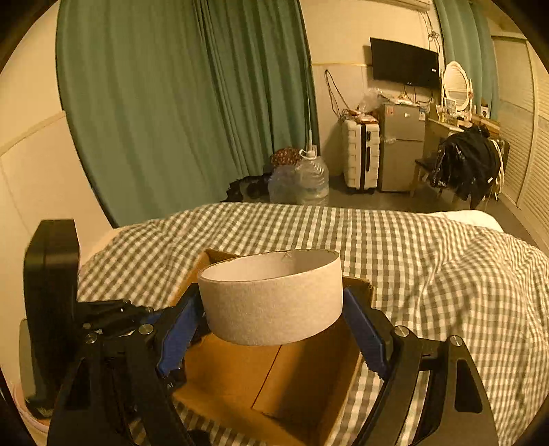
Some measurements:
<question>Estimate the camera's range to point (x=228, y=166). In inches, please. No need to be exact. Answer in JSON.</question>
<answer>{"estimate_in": 81}</answer>
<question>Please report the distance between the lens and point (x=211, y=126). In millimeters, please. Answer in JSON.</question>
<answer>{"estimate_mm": 1690}</answer>
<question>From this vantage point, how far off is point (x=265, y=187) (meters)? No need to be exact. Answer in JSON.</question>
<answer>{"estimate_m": 2.02}</answer>
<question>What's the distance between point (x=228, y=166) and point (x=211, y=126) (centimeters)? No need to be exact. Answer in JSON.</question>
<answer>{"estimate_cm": 48}</answer>
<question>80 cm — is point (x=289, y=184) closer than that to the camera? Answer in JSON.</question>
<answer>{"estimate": false}</answer>
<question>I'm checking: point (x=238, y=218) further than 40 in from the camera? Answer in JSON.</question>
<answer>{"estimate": false}</answer>
